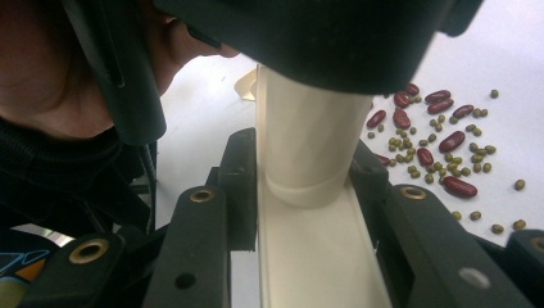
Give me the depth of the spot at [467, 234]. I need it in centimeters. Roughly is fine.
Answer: 6 centimeters
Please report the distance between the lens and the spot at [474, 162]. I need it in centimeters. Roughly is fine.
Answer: 16 centimeters
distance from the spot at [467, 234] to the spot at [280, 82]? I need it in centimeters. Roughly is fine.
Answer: 5 centimeters
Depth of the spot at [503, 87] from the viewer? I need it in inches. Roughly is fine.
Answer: 7 inches
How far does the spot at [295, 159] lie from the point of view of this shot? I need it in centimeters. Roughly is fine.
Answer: 7 centimeters
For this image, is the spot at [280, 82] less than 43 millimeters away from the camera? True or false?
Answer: false
